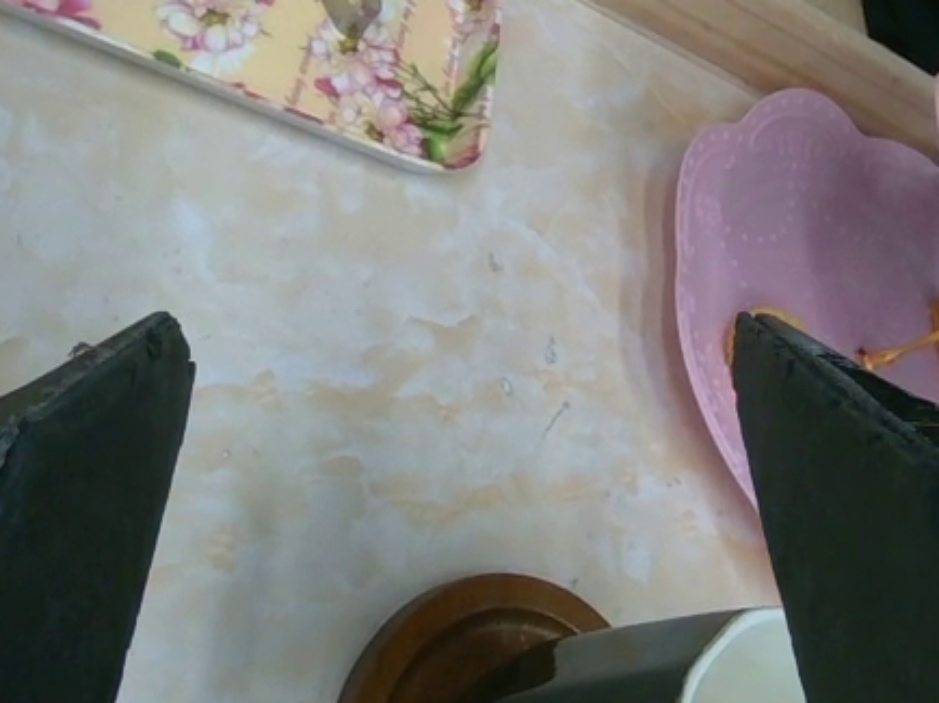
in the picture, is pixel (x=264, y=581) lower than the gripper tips yes
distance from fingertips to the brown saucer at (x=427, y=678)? 15.7cm
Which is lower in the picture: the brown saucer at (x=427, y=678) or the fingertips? the brown saucer at (x=427, y=678)
